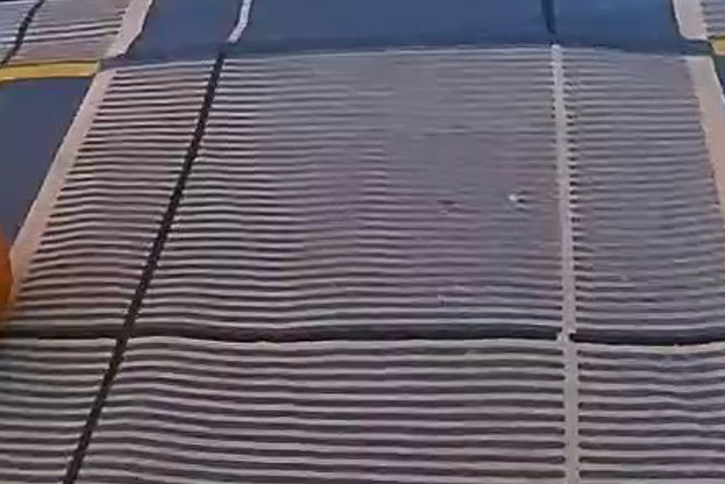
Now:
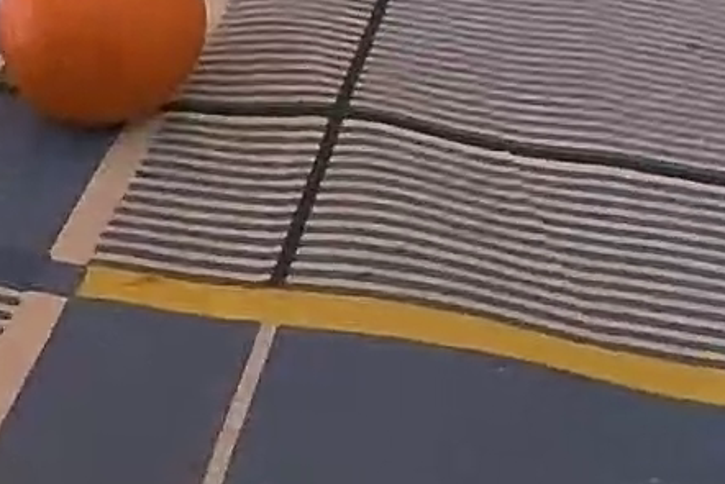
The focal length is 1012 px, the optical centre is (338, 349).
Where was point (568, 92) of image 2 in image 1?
[327, 272]
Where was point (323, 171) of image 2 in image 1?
[109, 387]
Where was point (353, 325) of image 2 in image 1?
out of view
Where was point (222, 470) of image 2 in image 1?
out of view
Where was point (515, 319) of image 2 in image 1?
out of view
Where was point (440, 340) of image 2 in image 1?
out of view
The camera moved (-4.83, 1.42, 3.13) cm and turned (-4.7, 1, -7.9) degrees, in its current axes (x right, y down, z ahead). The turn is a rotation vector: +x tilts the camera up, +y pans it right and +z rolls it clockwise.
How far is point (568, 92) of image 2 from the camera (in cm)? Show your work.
Match in image 1: (327, 272)
Lens distortion: too large to triangulate
Depth by eye ≈ 18.8 cm
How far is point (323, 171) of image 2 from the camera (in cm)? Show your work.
Match in image 1: (109, 387)
Lens distortion: small
Corrected for the turn = (109, 387) rotated by (4.7, -1, 7.9) degrees = (93, 271)
Parallax in x = 93 - 323 = -230 px
Pixels from centre = 93 - 338 = -245 px
Depth = (focal length * move right - pixels from centre * move ahead) / parallax = (1012 * (-4.83) - (-245) * 3.13) / (-230) = (-4887.96 - (-766.85)) / (-230) = -4121.11 / (-230) = 17.9 cm
